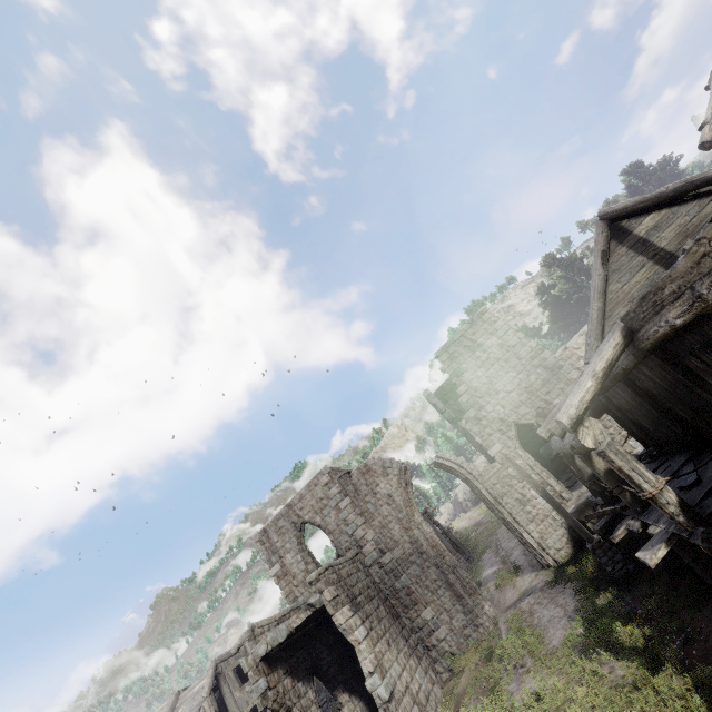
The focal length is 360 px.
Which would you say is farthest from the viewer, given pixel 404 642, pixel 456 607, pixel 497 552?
pixel 497 552

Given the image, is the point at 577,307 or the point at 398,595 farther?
the point at 577,307

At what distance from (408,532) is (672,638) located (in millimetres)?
11294

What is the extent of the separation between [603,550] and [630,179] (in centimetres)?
6845

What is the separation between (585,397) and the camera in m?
7.15

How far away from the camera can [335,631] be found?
17453 millimetres

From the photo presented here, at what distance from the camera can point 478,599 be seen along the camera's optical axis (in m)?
16.2

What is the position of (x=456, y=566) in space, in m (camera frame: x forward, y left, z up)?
(17.06, -4.83, -10.10)

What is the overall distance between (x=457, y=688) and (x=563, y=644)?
5.88 metres

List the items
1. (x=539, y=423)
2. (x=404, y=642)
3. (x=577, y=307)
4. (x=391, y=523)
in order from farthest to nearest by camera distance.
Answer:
1. (x=577, y=307)
2. (x=391, y=523)
3. (x=404, y=642)
4. (x=539, y=423)

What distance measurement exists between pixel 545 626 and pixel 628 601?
128 inches

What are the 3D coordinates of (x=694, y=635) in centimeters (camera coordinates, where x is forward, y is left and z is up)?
(771, -734, -606)

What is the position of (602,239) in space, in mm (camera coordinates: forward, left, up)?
(12203, -8447, 3985)

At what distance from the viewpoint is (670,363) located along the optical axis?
6824 mm

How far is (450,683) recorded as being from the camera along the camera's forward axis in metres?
14.7

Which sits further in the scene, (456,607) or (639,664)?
(456,607)

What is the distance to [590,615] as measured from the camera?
1091cm

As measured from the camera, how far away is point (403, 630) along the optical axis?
52.0 feet

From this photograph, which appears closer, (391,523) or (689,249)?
(689,249)

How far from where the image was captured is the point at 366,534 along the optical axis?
1836 cm

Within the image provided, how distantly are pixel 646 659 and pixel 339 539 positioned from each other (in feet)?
43.8

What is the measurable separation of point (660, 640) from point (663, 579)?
2.29 metres

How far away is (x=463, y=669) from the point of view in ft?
48.5
